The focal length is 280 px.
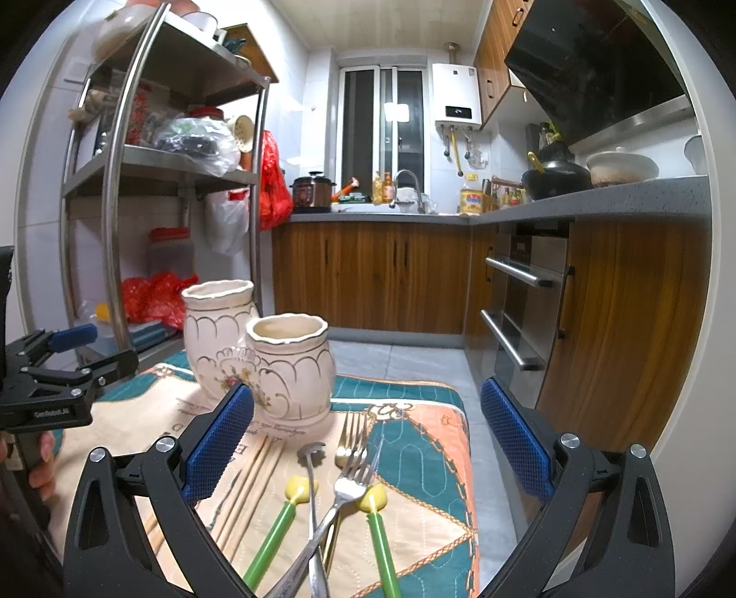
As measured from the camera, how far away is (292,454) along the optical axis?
0.224 metres

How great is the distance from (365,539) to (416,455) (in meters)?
0.098

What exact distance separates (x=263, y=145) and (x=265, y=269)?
75.9cm

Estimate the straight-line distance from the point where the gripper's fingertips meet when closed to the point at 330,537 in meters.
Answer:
0.120

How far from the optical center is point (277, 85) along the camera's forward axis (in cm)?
141.6

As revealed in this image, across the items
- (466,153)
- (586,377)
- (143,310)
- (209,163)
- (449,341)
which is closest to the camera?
(586,377)

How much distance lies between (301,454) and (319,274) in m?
1.527

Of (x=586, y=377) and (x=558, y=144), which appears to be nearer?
(x=586, y=377)

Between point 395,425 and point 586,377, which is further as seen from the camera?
point 586,377

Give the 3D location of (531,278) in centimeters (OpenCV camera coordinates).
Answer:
(37.5, -5.8, 57.7)

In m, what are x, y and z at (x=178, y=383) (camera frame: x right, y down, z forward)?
(-0.254, 0.106, 0.306)

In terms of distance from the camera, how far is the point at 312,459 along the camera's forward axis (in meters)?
0.220

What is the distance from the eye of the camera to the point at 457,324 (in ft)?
5.360

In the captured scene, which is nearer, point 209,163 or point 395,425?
point 395,425

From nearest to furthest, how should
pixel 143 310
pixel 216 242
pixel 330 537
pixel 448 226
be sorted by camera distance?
pixel 330 537 < pixel 143 310 < pixel 216 242 < pixel 448 226

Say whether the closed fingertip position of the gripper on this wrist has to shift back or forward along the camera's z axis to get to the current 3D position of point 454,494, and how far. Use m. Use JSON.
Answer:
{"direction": "forward", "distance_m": 0.047}

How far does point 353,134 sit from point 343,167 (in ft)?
1.008

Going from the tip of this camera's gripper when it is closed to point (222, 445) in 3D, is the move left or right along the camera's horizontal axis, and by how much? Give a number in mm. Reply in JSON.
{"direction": "left", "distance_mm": 49}

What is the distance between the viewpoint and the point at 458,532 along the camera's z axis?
140mm

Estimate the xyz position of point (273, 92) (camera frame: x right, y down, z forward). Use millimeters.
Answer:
(-625, -1395, 1408)

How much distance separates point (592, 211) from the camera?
1.104 feet

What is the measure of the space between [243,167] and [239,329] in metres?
1.260

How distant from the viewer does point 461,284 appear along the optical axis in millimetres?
1572

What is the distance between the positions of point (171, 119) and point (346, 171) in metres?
1.831

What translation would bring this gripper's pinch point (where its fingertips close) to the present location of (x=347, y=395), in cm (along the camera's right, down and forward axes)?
(-2.6, 7.1, 19.2)

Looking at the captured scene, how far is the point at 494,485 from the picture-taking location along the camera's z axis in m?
0.670

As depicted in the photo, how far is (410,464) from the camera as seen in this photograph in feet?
0.701
